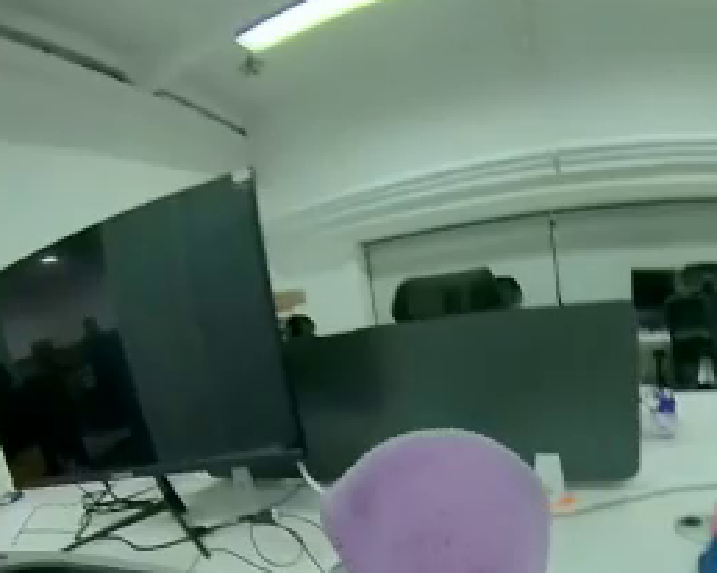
<question>Is point <98, 218> located more distant from the camera compared to point <184, 118>?</question>
<answer>no</answer>
<question>Find the depth of point <157, 176>.</question>
<answer>Its depth is about 3.48 m.</answer>
<question>Tell me how far into the scene point <168, 143> sits, measured from the camera.</question>
<answer>Roughly 3.66 m from the viewpoint.</answer>
<question>Camera-to-point <337, 502> range?</question>
<answer>About 0.12 m.</answer>
<question>How far does the camera sit from point <548, 120>?</question>
<answer>Roughly 3.02 m from the viewpoint.</answer>
